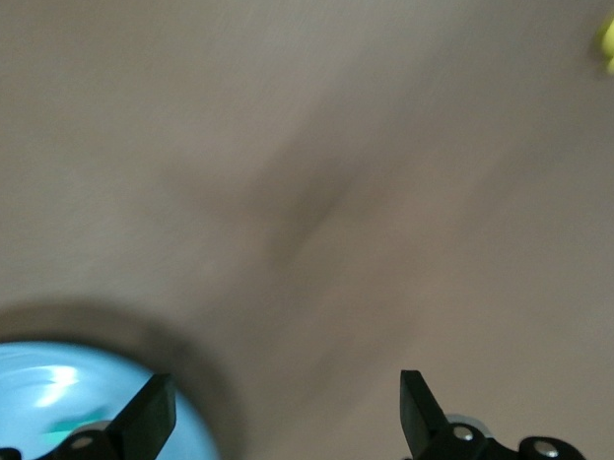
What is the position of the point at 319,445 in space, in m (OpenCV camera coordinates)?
(0.009, 0.149, 0.259)

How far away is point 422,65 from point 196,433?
242 millimetres

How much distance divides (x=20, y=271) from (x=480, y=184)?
26.1 centimetres

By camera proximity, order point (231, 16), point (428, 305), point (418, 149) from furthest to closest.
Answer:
1. point (428, 305)
2. point (418, 149)
3. point (231, 16)

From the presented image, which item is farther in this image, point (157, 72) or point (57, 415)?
point (57, 415)

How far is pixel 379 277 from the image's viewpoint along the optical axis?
0.738 feet

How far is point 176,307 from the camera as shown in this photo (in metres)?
0.22

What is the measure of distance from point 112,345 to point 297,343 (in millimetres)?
110

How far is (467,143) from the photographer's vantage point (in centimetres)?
20.4

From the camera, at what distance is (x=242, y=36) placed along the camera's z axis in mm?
185

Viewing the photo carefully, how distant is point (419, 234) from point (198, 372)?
0.16 metres

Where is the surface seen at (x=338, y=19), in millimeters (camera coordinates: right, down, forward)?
(15, -102, 184)

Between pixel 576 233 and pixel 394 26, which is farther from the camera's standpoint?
pixel 576 233

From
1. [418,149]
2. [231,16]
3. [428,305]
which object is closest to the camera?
[231,16]

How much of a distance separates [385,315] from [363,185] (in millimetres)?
82

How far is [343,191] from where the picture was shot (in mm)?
209

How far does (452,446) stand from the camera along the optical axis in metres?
0.10

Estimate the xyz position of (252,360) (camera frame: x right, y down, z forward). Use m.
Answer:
(-0.034, 0.081, 0.237)

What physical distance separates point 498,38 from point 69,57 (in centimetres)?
21.0

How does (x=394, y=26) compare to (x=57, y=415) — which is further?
(x=57, y=415)

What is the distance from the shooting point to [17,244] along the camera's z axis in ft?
0.68

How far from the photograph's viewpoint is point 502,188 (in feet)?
0.70

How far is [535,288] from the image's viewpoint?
23.3cm
